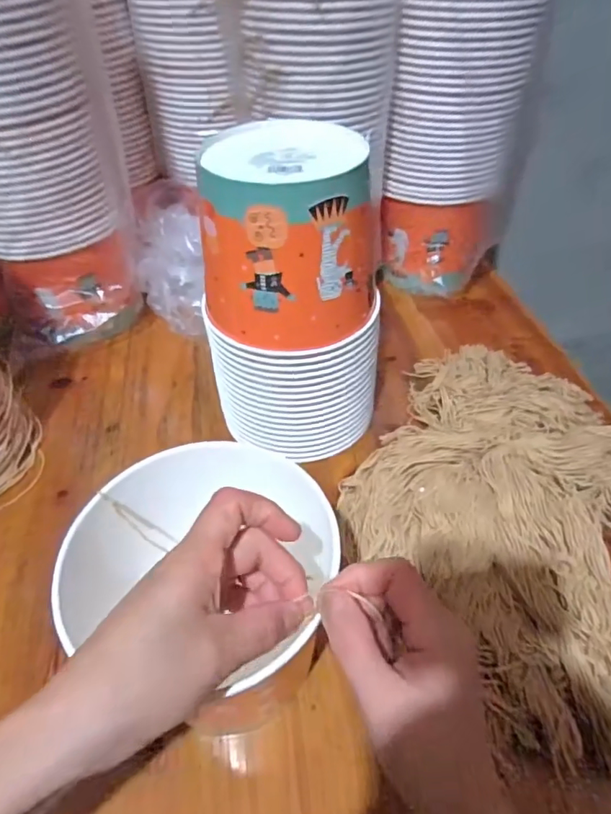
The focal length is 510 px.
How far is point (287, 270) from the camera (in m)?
0.403
